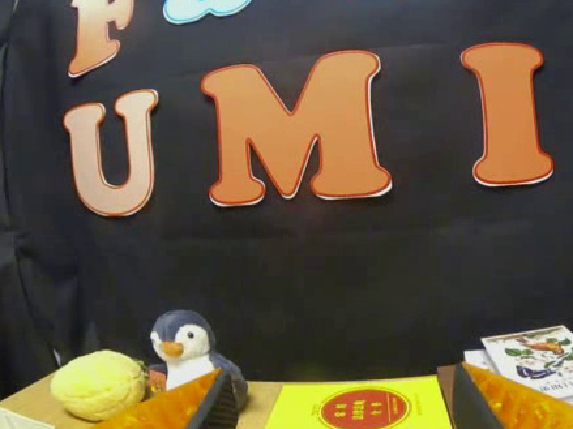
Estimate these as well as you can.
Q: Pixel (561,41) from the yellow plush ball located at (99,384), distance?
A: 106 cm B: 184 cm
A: A
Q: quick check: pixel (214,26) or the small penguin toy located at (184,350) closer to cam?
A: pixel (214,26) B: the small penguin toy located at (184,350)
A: B
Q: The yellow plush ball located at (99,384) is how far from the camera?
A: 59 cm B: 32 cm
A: A
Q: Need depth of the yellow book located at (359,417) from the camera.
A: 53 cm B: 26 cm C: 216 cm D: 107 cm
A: A
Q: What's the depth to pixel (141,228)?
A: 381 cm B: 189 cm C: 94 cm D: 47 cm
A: C
